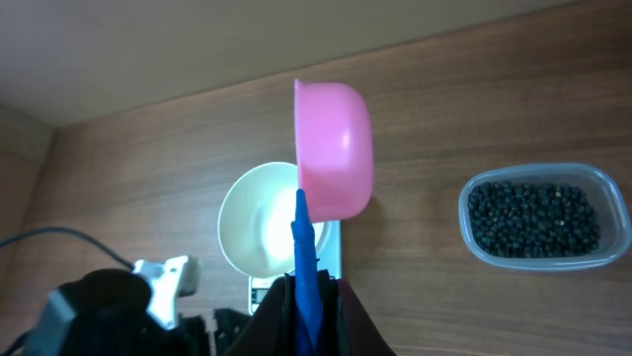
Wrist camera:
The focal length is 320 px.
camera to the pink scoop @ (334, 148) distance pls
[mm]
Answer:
It's 137 millimeters away.
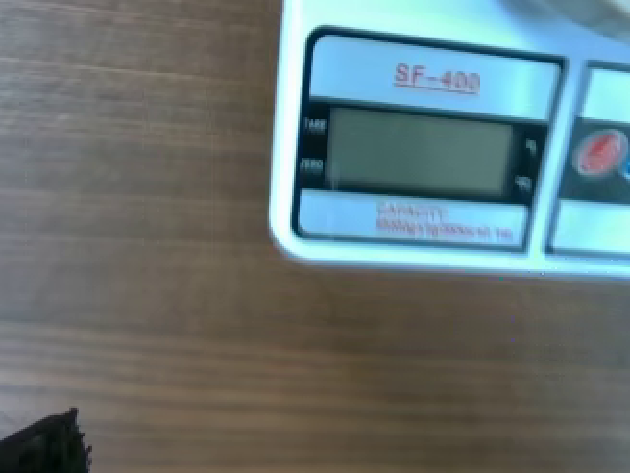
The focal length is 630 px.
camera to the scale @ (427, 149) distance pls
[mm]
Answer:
It's 163 millimeters away.
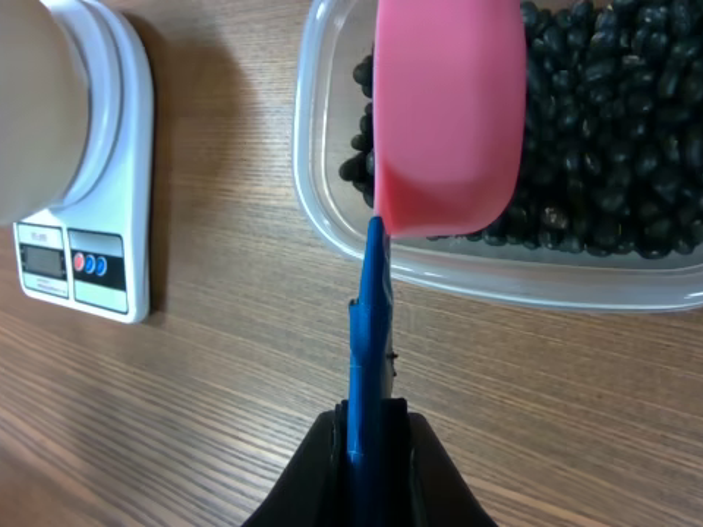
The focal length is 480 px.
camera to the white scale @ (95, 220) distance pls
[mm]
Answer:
It's 332 millimeters away.
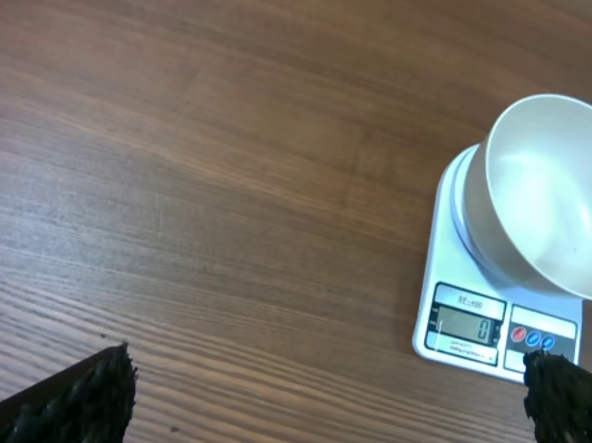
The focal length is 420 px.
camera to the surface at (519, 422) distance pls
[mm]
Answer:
It's 334 millimeters away.
